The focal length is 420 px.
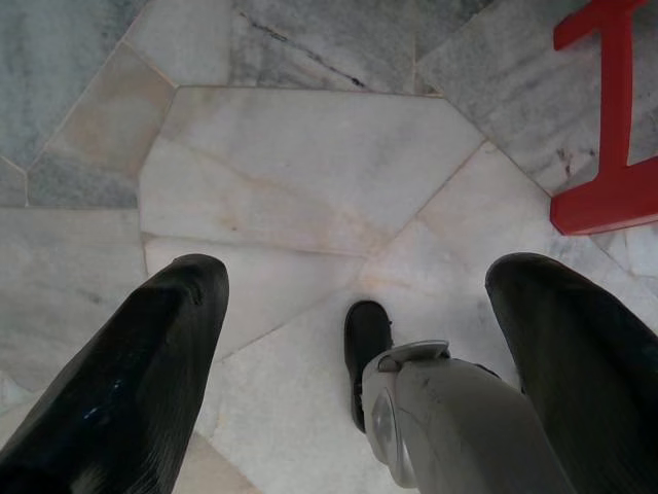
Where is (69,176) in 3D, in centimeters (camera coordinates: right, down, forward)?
(-40.9, -11.0, 63.7)

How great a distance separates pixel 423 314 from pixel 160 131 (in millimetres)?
492

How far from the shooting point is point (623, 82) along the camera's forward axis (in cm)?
51.3

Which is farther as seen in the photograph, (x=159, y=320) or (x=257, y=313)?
(x=257, y=313)

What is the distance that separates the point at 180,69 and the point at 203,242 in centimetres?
27.1

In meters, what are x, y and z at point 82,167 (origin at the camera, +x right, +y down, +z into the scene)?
(-0.388, -0.125, 0.637)

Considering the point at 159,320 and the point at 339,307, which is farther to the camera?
the point at 339,307

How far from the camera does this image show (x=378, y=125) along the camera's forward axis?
64.1 cm

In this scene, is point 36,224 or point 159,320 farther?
point 36,224

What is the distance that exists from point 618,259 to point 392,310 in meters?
0.36

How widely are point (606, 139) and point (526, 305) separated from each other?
57.1cm

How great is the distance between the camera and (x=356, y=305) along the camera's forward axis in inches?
24.92

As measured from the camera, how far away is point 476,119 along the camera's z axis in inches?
25.31

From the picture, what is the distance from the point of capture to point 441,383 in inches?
8.83

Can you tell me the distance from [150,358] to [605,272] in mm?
737

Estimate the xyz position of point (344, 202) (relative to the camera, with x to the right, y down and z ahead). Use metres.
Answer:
(0.016, -0.070, 0.639)

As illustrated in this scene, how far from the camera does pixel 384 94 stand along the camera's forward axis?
641 mm

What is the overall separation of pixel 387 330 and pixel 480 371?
0.37 meters

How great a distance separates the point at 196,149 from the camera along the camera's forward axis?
2.097 ft

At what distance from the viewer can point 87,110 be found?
25.14 inches

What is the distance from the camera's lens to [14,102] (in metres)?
0.64
